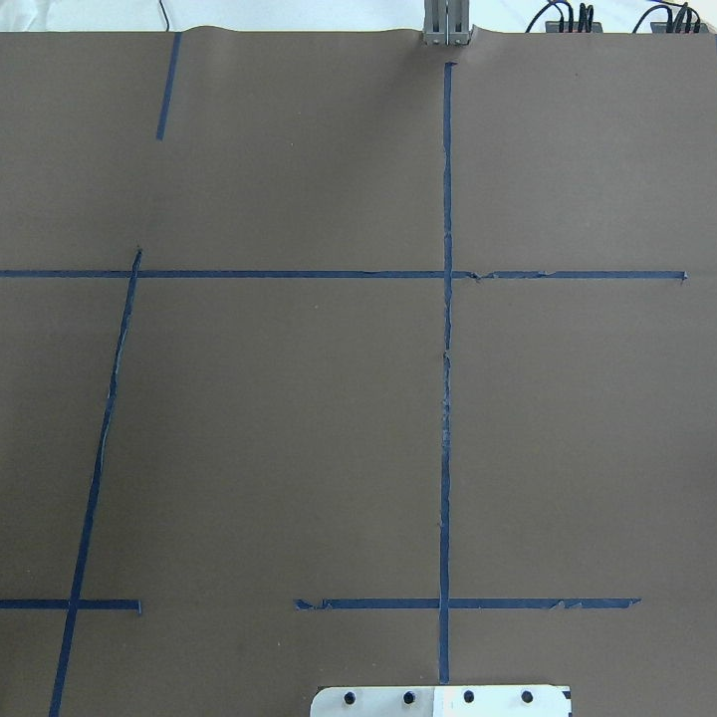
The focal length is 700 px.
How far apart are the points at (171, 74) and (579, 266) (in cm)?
65.0
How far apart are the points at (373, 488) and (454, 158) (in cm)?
46.5
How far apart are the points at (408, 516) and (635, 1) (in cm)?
96.5
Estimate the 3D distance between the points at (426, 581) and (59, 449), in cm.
45.9
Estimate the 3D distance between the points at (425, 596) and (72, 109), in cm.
82.9
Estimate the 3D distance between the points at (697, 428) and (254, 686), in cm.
56.8
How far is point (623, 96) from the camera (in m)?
1.00
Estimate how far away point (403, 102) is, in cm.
99.2
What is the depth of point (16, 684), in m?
0.72
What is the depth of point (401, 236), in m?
0.92
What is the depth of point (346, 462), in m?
0.81
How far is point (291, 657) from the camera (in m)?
0.74
